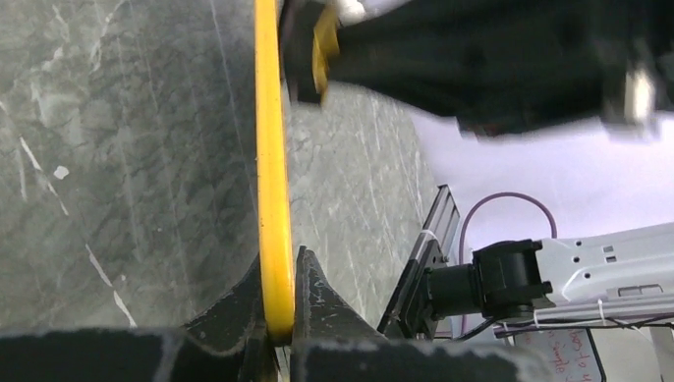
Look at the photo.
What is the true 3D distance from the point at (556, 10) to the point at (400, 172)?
488 millimetres.
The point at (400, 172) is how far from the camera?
617 millimetres.
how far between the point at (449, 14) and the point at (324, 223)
266 millimetres.
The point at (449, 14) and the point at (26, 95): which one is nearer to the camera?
The point at (449, 14).
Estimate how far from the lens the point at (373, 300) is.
444 millimetres.
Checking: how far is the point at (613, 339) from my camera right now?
915 millimetres.
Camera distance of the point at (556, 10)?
130 millimetres.
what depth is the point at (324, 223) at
399 millimetres.
